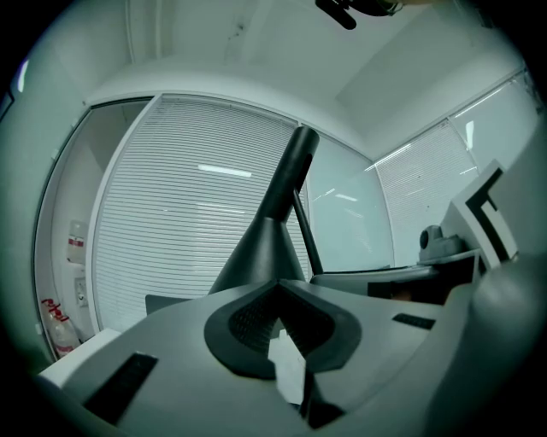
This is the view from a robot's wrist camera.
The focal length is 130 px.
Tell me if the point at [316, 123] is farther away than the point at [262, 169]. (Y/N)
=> Y
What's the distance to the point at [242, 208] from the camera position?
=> Approximately 657 mm
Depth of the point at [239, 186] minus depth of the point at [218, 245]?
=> Approximately 110 mm
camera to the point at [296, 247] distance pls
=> Approximately 727 mm
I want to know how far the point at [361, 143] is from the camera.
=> Approximately 1437 mm
